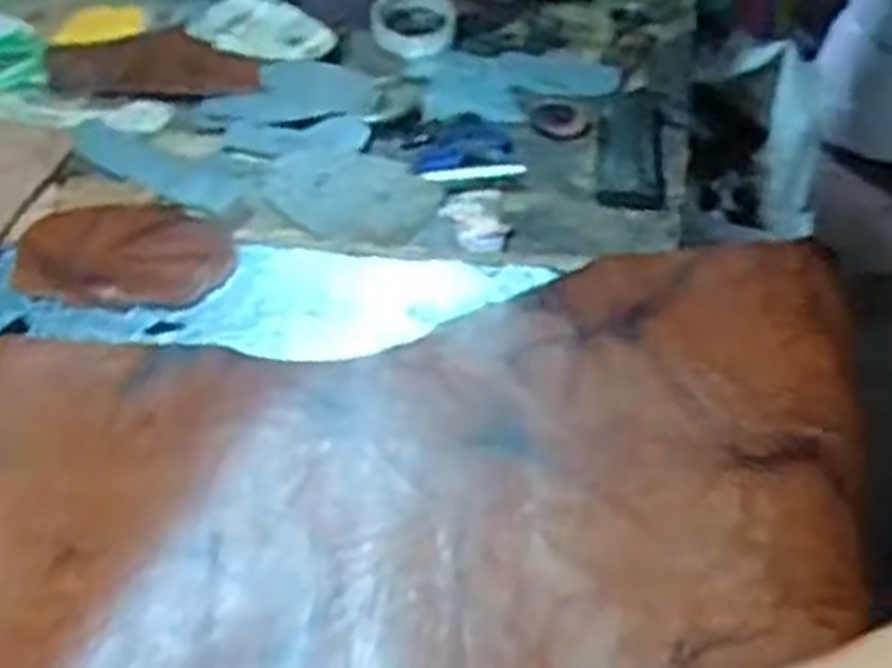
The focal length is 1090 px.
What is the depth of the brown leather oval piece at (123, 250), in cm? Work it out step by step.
Edge pixels: (16, 255), (235, 255)
Actual size ≈ 16.6 cm
Size in pixels = 235 - 16 = 219 px
Depth = focal length × actual size / size in pixels = 1090 × 16.6 / 219 = 82.6 cm
